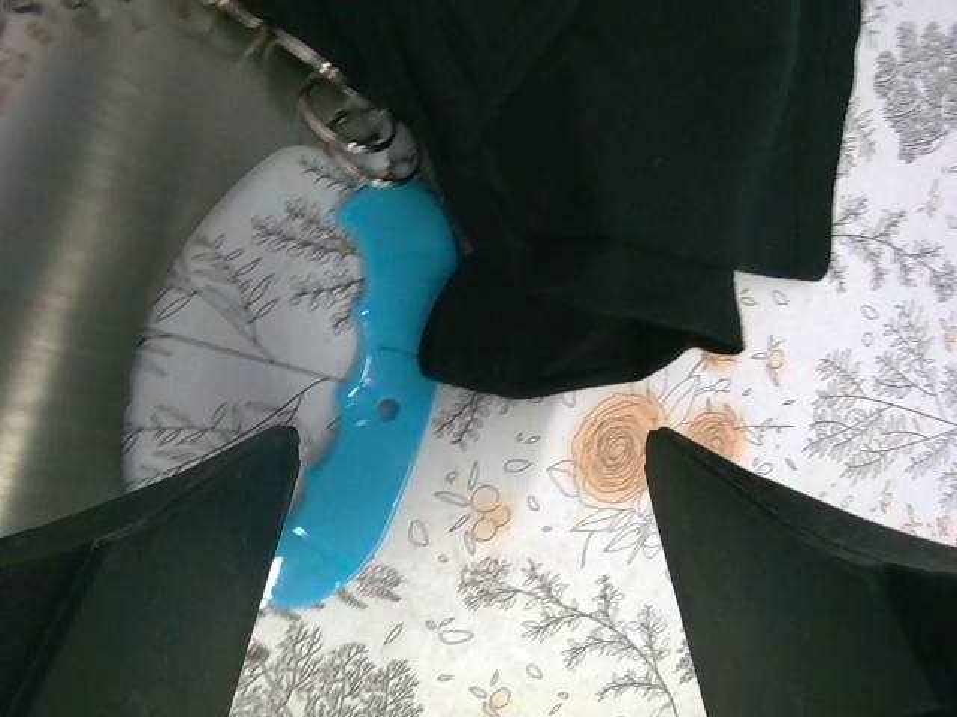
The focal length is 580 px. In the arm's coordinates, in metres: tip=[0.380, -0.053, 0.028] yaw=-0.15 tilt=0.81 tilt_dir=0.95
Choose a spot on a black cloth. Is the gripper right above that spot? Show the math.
Black cloth: pixel (630, 153)
Where the gripper would land: (440, 421)
Gap right in the picture: about 0.041 m
Gap up in the picture: about 0.072 m
Picture right, in the arm's axes = (cos(yaw), sin(yaw)) = (cos(-0.15), sin(-0.15)) = (0.989, -0.149)
Picture up, in the arm's axes = (-sin(yaw), cos(yaw)) = (0.149, 0.989)
Move = gap right * picture right + gap up * picture up = 0.041 * (0.989, -0.149) + 0.072 * (0.149, 0.989) = (0.051, 0.065) m
Goal = tip + move = (0.380, -0.053) + (0.051, 0.065) = (0.431, 0.012) m
Distance to move = sqrt(0.051^2 + 0.065^2) = 0.083 m
Lined up (within 0.02 m)? 0.083 >= 0.02, so no
